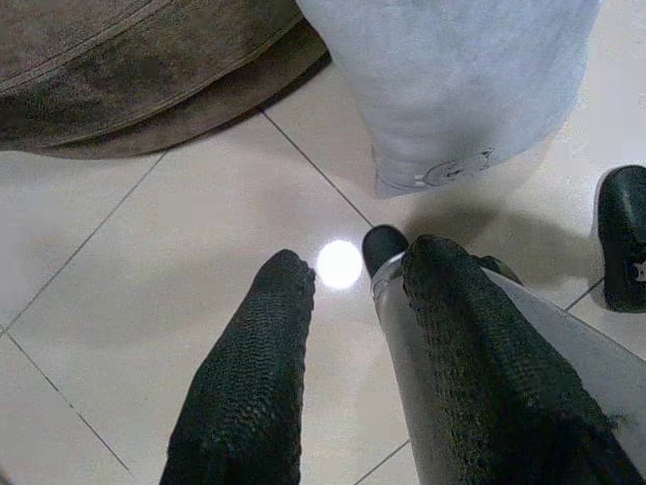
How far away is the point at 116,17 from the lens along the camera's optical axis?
27.4 cm

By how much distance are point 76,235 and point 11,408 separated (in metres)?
0.329

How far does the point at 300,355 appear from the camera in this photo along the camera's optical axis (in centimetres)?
7.4

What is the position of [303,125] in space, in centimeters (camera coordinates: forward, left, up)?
(60.8, 2.9, 17.0)

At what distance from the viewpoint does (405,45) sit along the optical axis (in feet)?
0.933

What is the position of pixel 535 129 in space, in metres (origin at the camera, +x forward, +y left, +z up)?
(0.486, -0.249, 0.133)

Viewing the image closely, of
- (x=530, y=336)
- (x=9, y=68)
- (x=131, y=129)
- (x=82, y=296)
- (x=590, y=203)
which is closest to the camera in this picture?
(x=530, y=336)

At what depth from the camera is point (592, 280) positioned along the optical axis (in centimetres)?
57.8

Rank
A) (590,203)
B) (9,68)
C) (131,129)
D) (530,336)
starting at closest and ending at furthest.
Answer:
(530,336) < (9,68) < (131,129) < (590,203)

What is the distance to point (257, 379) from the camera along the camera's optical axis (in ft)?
0.201

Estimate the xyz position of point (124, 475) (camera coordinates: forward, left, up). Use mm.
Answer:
(692, 330, -387)

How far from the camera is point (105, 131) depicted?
40.9 cm

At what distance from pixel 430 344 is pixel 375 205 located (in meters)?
0.525

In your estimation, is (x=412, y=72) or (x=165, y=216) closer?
(x=412, y=72)

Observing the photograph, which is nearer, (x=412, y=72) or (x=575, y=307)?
(x=412, y=72)

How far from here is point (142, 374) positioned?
2.207 feet

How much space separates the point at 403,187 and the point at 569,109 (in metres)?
0.219

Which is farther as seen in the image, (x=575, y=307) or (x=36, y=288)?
(x=36, y=288)

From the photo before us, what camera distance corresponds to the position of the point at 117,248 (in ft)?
2.158

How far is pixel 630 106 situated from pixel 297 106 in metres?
0.449

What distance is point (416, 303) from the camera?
98 mm

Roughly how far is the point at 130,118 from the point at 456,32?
0.299 meters

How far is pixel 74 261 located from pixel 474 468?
0.742 metres
